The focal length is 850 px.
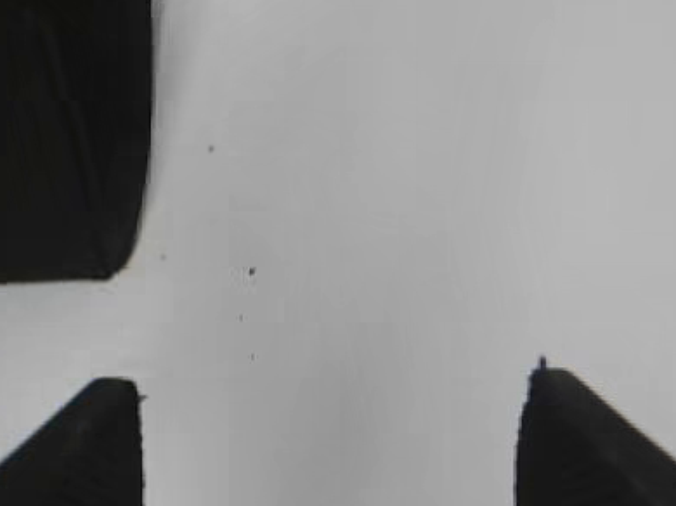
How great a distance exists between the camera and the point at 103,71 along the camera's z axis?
332mm

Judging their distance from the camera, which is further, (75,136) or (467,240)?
(467,240)

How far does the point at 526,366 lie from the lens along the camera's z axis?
1.444 feet

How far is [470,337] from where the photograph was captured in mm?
437

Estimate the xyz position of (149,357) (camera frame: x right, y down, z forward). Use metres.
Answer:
(-0.090, 0.050, 0.408)

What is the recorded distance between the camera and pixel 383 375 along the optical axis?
1.399 feet

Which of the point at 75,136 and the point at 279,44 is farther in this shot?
the point at 279,44

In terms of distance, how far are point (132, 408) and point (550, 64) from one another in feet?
1.31

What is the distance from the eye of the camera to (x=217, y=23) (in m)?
0.44

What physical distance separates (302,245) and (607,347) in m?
0.17

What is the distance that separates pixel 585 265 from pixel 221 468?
216 millimetres

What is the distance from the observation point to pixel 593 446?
9.5cm

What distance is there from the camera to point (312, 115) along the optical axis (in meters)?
0.44

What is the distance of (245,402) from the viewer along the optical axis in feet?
1.35

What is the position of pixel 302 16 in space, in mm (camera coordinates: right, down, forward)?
(-18, -123, 445)

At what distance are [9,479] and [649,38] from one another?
1.529 feet

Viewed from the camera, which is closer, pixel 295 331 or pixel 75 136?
pixel 75 136

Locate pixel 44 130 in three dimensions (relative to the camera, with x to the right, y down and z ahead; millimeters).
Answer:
(-104, -43, 304)

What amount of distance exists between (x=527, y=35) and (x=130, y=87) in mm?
223

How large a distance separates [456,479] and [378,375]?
0.213 ft

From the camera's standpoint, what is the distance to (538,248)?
45.1 cm
